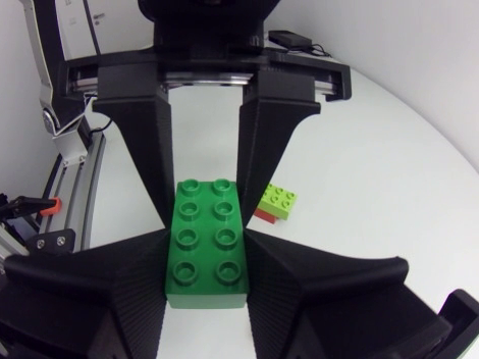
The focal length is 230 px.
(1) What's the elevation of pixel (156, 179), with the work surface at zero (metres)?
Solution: ~0.193 meters
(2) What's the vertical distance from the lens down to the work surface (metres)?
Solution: ~0.267 meters
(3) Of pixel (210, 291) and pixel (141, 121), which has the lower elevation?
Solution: pixel (210, 291)
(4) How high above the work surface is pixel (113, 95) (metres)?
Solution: ~0.232 meters
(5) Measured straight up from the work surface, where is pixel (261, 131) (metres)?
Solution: ~0.209 meters
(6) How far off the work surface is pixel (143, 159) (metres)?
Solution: ~0.203 meters
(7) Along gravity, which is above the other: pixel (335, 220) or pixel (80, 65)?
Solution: pixel (80, 65)
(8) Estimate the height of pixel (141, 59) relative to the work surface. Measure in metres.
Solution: ~0.242 meters
